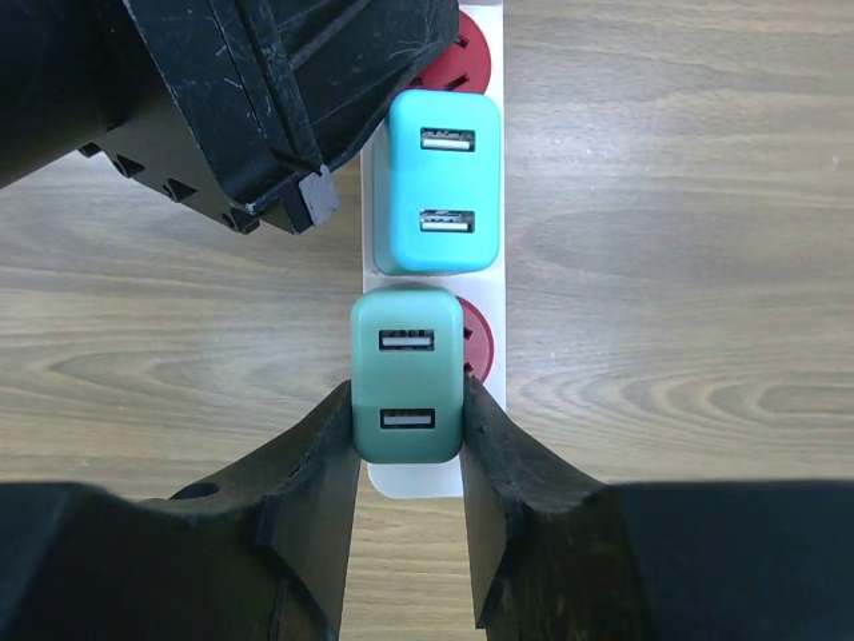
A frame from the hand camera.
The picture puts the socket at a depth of 174 millimetres.
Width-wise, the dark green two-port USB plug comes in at 27 millimetres.
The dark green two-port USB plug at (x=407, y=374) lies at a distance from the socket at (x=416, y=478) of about 61 millimetres.
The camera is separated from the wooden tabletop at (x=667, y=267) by 225 millimetres.
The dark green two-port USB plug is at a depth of 127 millimetres.
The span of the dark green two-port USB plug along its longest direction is 42 millimetres.
